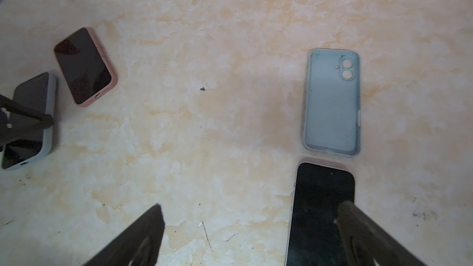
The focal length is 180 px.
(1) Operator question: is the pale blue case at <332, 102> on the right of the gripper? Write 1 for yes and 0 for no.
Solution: 1
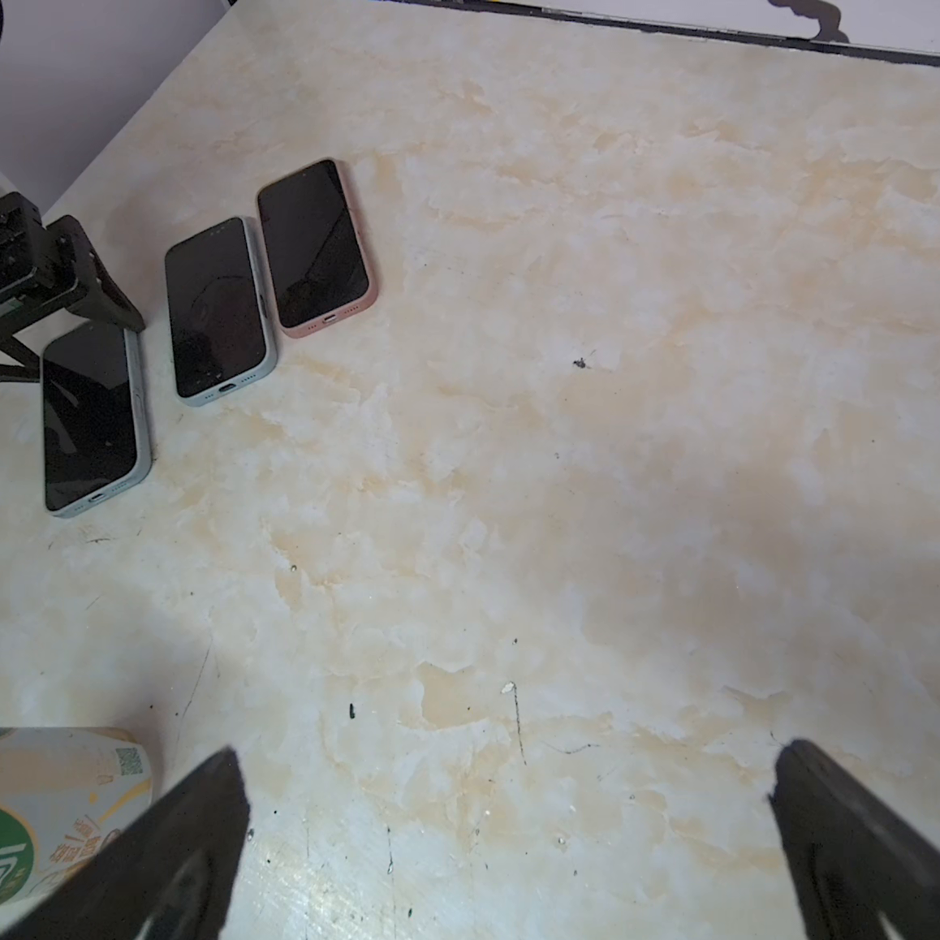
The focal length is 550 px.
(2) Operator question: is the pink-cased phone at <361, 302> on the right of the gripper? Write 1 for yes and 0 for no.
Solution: 0
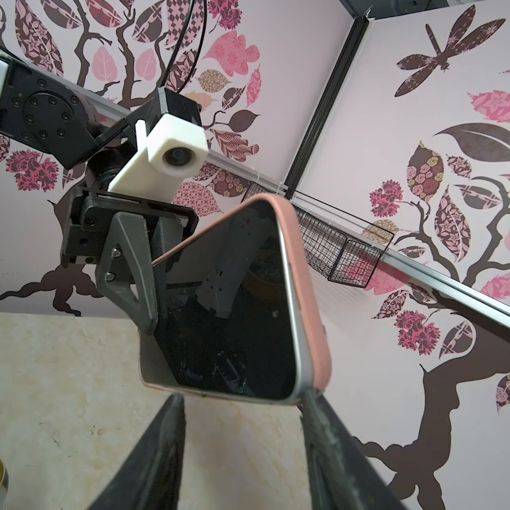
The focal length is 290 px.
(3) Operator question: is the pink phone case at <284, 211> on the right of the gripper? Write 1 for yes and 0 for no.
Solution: 1
